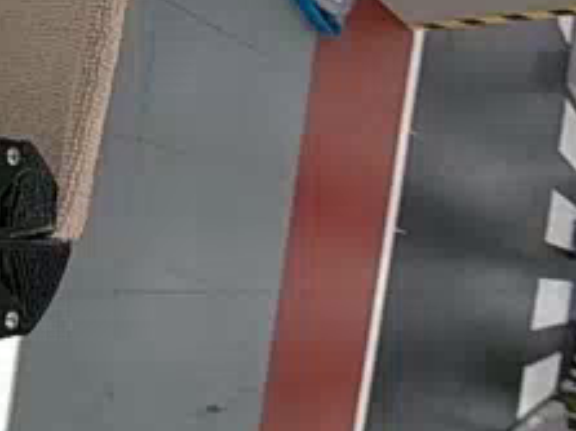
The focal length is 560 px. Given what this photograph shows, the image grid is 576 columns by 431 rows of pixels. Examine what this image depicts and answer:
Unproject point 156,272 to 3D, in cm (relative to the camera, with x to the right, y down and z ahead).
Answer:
(-39.4, 17.0, 164.7)

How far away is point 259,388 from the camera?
2.137m

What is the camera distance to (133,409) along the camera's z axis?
1.645m

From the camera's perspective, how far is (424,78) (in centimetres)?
309.4

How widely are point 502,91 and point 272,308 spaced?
114.80 inches

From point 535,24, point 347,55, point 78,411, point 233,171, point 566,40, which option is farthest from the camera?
point 566,40

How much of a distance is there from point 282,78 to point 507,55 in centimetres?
275.9

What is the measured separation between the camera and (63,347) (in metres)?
1.418

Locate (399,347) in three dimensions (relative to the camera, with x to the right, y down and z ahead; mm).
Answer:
(626, 750, 3201)

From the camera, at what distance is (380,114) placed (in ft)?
8.851

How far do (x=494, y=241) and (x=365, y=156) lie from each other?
2.265 m

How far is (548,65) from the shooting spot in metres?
5.163

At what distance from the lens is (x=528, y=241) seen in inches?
208.20

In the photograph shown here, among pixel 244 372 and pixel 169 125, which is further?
pixel 244 372

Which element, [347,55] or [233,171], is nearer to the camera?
[233,171]

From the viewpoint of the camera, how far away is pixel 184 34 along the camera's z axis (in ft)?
5.411

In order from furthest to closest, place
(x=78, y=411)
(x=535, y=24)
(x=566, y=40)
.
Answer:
(x=566, y=40), (x=535, y=24), (x=78, y=411)

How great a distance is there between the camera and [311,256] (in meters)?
2.334

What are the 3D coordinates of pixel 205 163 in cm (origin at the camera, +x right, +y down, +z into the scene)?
(-26.4, -16.3, 177.2)

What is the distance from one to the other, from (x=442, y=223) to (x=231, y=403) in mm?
2020

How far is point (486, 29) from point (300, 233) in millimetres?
2372

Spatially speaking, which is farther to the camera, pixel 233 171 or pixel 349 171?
pixel 349 171

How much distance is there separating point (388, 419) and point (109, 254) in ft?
7.394
